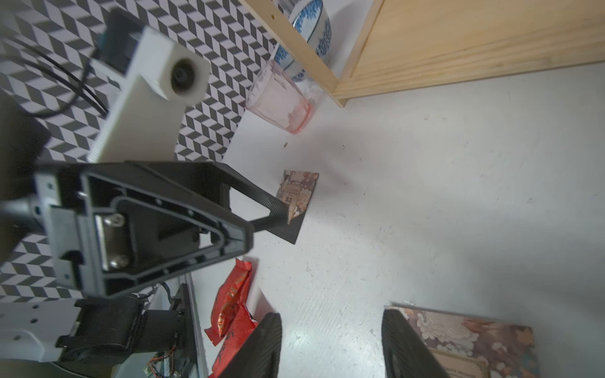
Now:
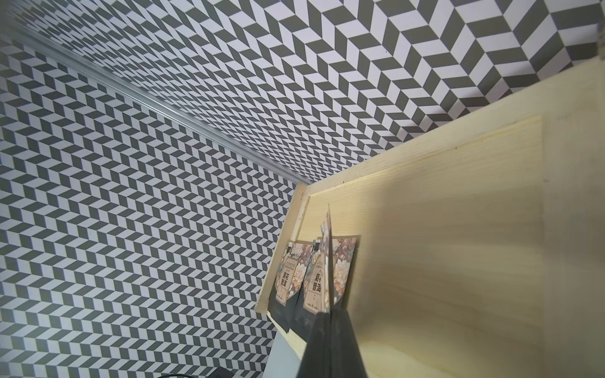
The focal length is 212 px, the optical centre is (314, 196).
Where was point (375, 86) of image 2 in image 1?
out of view
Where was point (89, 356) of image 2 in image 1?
out of view
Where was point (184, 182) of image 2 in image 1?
out of view
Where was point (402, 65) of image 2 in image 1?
out of view
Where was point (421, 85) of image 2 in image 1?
out of view
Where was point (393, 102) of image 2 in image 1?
out of view
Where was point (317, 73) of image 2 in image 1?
out of view
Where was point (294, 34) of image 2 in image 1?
out of view
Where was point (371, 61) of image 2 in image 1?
out of view
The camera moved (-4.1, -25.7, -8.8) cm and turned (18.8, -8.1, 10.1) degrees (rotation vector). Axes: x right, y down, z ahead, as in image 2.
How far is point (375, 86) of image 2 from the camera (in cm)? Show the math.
Match in image 1: out of view, so can't triangulate
Depth ≈ 32.7 cm
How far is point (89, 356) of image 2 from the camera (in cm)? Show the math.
Match in image 1: out of view, so can't triangulate
Depth ≈ 53.2 cm
